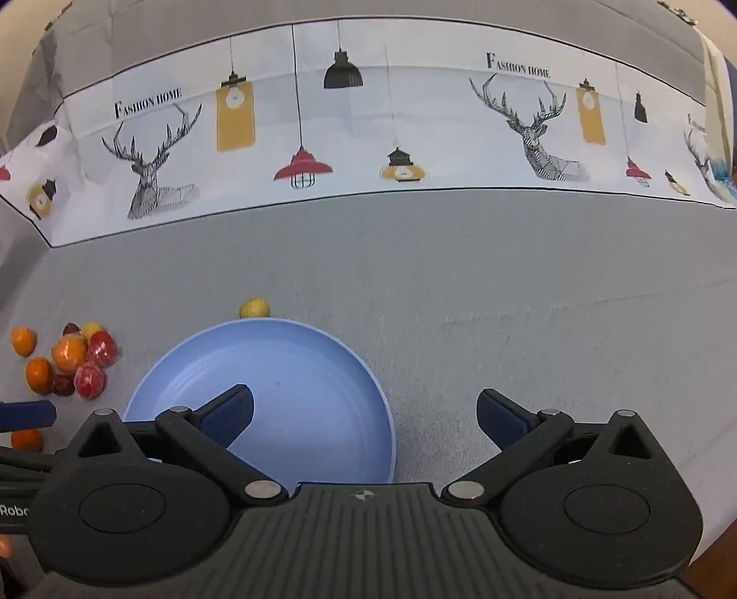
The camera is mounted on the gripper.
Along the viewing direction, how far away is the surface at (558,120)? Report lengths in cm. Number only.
46.6
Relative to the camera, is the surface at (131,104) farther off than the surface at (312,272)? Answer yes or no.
yes
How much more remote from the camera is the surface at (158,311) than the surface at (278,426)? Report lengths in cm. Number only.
7.6
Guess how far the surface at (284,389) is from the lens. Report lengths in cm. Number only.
25.2
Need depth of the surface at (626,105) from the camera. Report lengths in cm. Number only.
45.2
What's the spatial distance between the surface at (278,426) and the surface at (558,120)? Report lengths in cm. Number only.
61.6
